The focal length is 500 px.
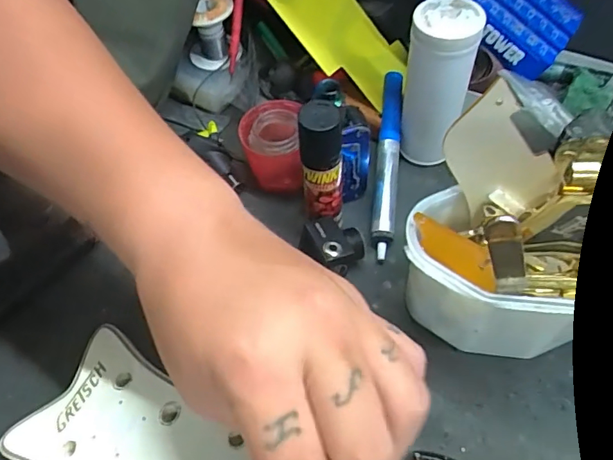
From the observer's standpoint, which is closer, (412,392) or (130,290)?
(412,392)

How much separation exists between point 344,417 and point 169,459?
0.449 feet

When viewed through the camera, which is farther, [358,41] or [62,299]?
[358,41]

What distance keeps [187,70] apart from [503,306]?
1.267 ft

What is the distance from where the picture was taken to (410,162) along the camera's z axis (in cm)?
44.9

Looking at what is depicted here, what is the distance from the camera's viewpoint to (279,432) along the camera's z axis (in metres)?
0.17

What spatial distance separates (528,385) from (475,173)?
153 mm

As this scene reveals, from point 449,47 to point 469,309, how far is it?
181 millimetres

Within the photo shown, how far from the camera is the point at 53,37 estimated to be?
266 millimetres

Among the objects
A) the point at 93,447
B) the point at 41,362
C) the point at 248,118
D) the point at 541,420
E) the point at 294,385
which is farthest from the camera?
the point at 248,118

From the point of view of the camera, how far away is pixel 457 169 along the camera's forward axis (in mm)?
302

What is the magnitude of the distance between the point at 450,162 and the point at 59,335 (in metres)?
0.31

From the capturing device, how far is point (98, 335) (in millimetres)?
339

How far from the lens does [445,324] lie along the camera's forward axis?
0.34m

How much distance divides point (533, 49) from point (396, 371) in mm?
318

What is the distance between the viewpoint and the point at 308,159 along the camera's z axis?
0.34 meters

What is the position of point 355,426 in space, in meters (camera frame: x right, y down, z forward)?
(0.017, 0.068, 0.172)

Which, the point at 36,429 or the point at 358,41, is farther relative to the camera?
the point at 358,41

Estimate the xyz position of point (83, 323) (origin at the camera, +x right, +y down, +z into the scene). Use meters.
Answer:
(-0.169, 0.071, 0.377)

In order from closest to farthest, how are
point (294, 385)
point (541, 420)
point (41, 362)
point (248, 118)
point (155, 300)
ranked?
point (294, 385) < point (155, 300) < point (541, 420) < point (41, 362) < point (248, 118)

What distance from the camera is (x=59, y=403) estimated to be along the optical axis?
1.016ft

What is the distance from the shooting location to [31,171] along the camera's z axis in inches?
10.28

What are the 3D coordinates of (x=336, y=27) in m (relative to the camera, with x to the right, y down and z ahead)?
(0.026, -0.176, 0.432)
